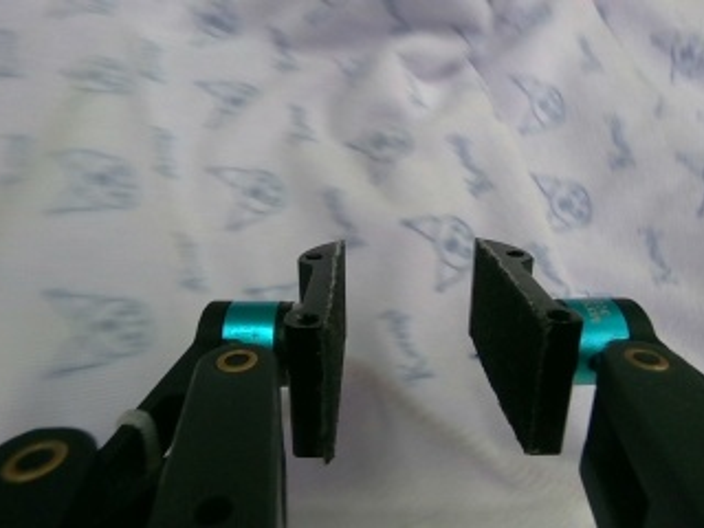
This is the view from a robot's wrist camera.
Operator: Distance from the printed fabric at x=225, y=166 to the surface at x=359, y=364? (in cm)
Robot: 9.7
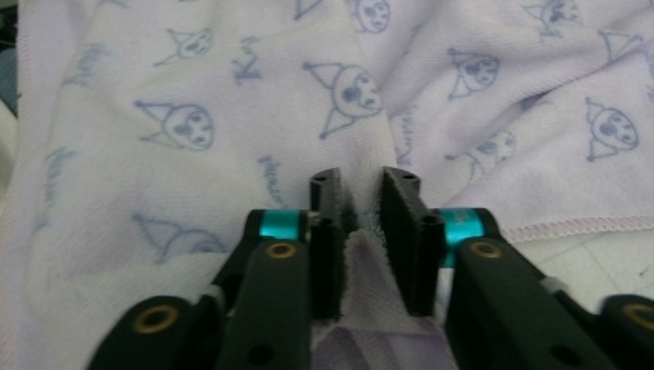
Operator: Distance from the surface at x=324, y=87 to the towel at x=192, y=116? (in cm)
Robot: 5.9
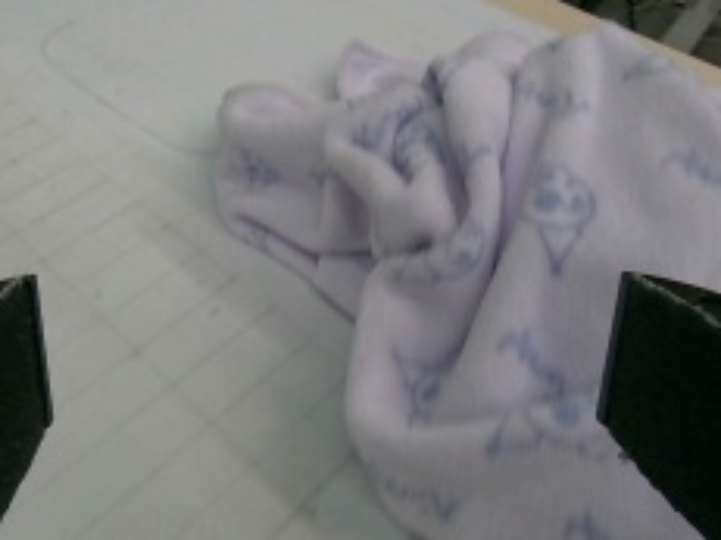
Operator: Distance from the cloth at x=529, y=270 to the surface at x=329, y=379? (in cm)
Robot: 8.5
